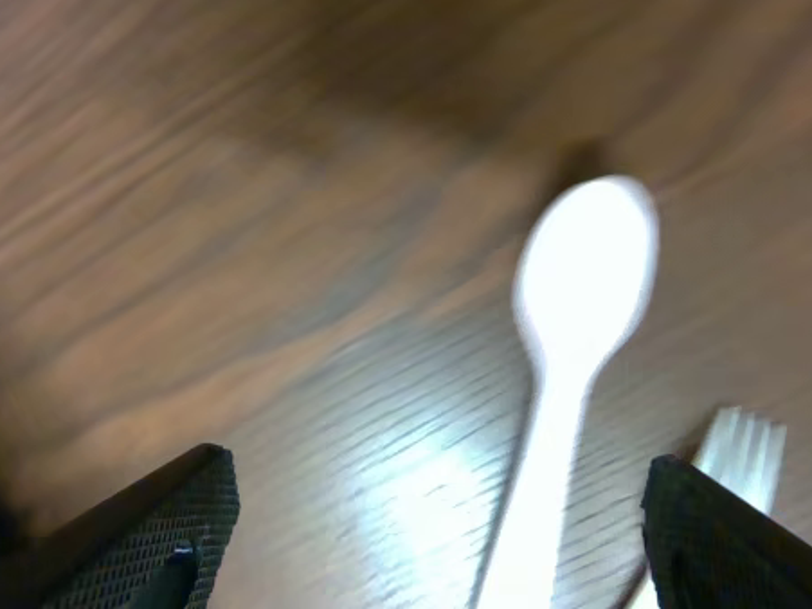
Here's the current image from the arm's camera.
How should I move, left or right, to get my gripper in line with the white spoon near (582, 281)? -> Right
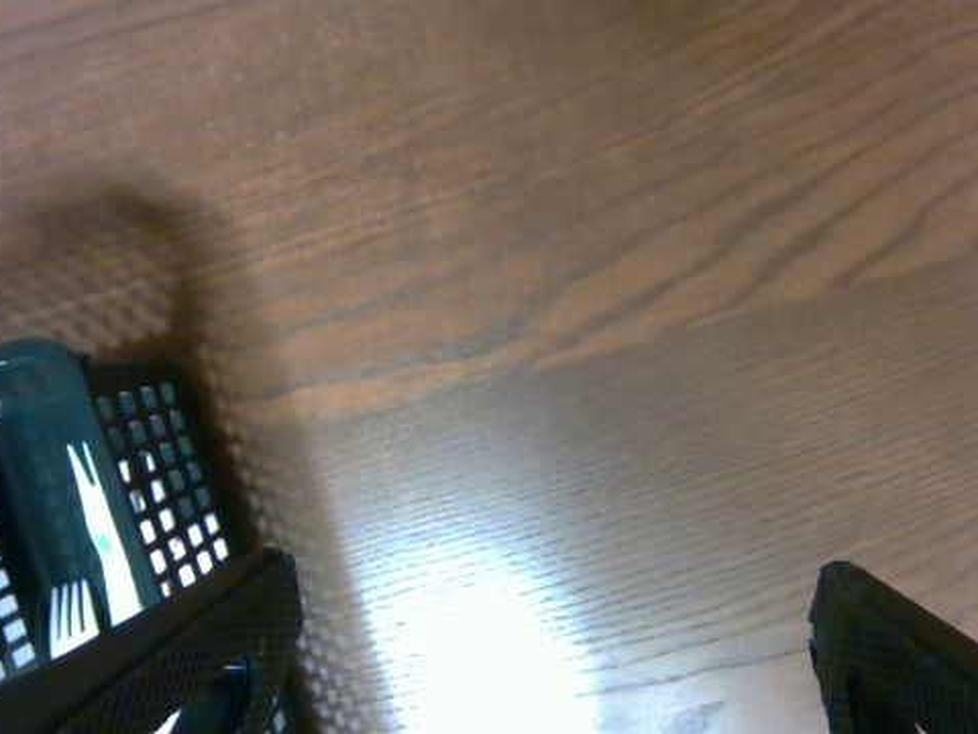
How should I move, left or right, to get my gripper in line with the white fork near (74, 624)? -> Left
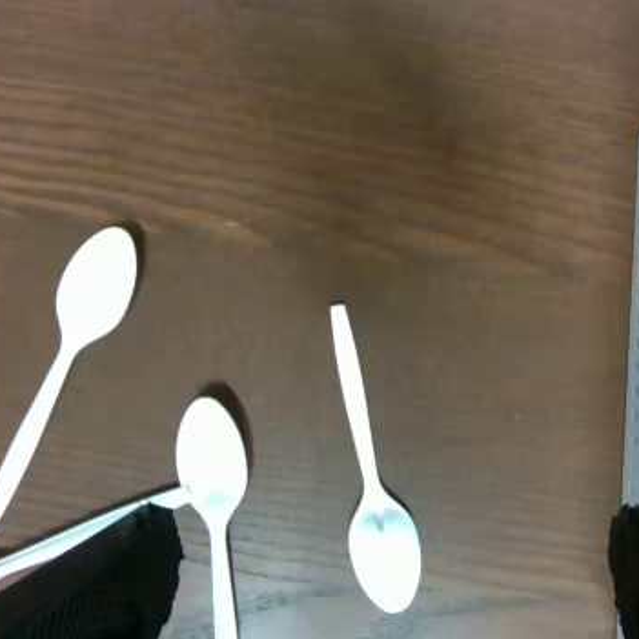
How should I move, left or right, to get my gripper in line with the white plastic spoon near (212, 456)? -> Left
